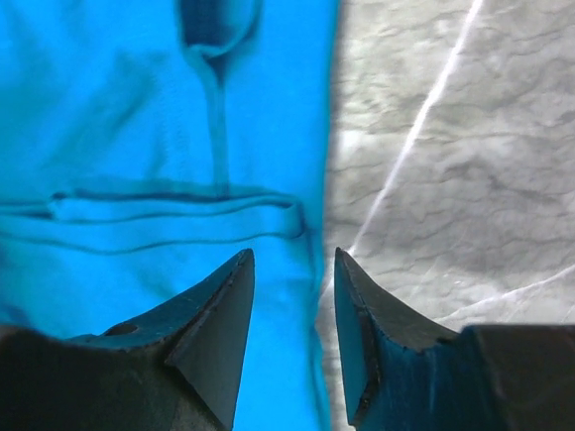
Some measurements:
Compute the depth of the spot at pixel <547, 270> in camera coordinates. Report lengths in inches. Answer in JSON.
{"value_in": 6.1}

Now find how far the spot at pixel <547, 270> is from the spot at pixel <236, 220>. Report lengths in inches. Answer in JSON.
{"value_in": 5.3}

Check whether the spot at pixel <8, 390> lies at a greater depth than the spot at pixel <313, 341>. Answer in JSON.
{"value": false}

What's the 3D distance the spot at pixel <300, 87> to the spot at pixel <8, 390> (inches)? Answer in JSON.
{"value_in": 5.4}

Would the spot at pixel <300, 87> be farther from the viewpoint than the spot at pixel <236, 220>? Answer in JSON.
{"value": false}

